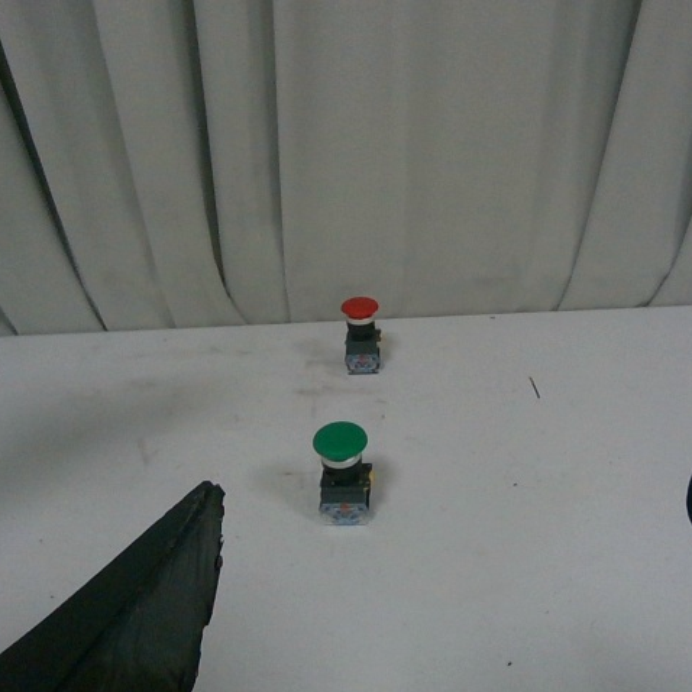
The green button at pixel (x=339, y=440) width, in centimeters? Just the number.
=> 3.7
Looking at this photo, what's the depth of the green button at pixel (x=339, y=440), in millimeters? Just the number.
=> 403
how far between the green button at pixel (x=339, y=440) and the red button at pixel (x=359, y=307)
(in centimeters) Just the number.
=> 20.6
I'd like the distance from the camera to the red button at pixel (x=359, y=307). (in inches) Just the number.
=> 22.8
